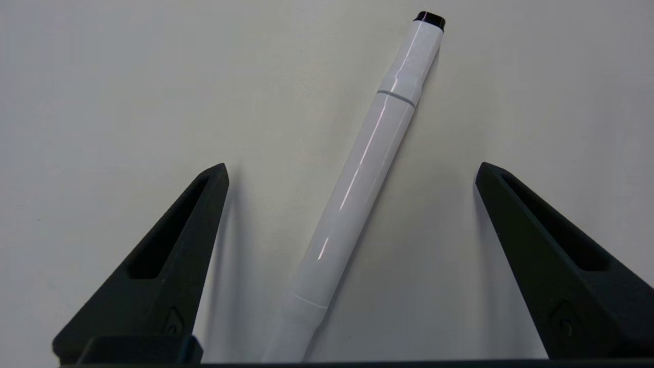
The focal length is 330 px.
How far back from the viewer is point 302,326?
0.396ft

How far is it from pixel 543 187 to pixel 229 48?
0.143m

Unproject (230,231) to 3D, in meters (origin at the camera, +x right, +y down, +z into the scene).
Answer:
(-0.042, 0.018, 0.137)

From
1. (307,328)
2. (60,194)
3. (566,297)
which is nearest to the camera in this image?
(566,297)

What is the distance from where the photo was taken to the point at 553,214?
0.292ft

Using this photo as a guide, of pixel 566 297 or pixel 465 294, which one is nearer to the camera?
pixel 566 297

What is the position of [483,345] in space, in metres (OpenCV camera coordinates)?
(0.059, 0.061, 0.127)

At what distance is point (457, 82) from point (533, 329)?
10.2 cm

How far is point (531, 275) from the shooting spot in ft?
0.292

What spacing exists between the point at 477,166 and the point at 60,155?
17.8 cm

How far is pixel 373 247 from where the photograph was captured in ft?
0.436

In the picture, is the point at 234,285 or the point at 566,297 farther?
the point at 234,285

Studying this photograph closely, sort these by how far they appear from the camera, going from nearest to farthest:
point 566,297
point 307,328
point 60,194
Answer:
point 566,297 < point 307,328 < point 60,194

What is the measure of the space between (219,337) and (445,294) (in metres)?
0.093

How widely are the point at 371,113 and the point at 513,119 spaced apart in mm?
60

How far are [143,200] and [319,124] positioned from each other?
0.081 m

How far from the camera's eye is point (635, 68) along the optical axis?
13.2 centimetres

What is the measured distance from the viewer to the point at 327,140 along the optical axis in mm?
137

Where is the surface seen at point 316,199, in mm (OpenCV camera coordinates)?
(-6, 5, 136)

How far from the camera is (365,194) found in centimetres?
12.4

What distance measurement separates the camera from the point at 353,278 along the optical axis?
0.435 feet

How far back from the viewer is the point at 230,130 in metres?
0.140

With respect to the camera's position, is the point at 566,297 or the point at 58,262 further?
the point at 58,262
